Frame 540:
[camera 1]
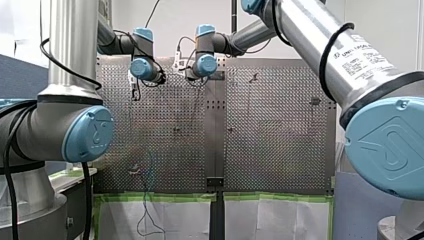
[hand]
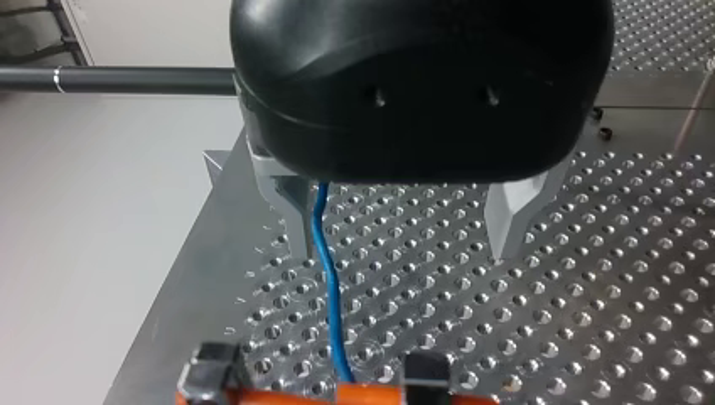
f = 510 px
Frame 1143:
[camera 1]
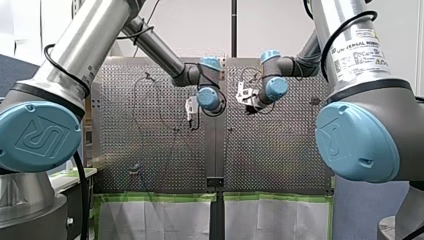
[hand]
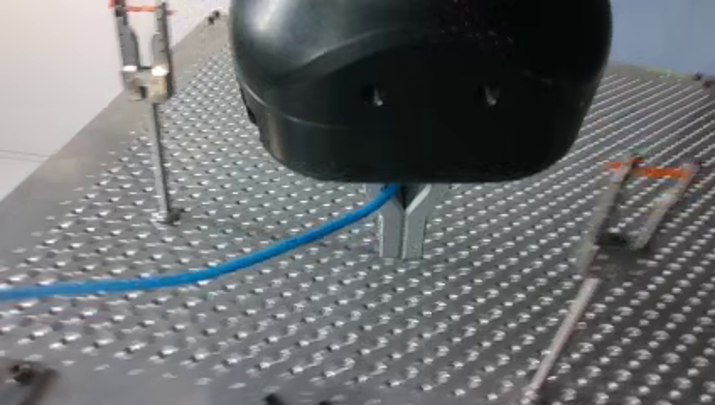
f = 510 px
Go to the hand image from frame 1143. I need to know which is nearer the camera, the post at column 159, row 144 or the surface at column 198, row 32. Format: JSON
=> {"answer": "post at column 159, row 144"}
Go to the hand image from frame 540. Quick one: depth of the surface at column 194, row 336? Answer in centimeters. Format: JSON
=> {"answer_cm": 27.8}
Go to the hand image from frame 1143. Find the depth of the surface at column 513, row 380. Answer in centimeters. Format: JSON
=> {"answer_cm": 32.6}
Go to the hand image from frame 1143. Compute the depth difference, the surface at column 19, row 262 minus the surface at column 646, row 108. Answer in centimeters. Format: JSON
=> {"answer_cm": -33.1}
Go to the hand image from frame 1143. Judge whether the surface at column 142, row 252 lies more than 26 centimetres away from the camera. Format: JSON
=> {"answer": true}
